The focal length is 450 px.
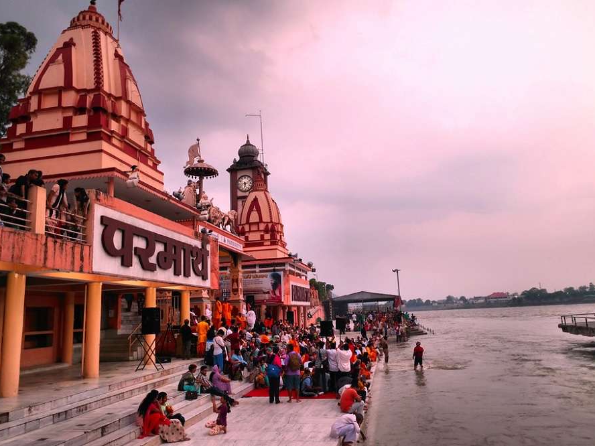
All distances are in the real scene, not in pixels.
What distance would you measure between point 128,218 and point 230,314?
42.5ft

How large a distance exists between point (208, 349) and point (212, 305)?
9970 mm

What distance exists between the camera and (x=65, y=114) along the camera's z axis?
58.1 ft

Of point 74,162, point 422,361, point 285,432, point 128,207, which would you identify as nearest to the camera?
point 285,432

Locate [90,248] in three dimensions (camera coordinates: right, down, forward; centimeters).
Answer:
(-492, 60, 1073)

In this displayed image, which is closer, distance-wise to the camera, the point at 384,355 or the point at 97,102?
the point at 97,102

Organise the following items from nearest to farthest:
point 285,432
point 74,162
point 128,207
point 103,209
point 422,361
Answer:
point 285,432 < point 103,209 < point 128,207 < point 74,162 < point 422,361

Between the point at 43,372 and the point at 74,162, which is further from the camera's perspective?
the point at 74,162

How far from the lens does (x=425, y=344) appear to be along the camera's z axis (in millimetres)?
37265

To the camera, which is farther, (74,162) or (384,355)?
(384,355)

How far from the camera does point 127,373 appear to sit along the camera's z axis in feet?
41.6

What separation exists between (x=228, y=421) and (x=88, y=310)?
4.81 metres

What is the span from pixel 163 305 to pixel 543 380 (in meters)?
16.2

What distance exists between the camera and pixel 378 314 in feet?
213

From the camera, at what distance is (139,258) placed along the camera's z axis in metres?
13.1

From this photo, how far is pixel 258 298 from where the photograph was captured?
38.1 meters

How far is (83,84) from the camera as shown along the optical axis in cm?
1825

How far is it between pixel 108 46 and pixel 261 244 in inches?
1028

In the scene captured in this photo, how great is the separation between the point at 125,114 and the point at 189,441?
1403 cm

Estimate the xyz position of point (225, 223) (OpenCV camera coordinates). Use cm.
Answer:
(-428, 2, 2670)

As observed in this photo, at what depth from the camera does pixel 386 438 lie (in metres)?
9.99

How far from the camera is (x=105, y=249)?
1138cm

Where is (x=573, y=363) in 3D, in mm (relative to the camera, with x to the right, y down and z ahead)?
(14543, 7425, 23265)
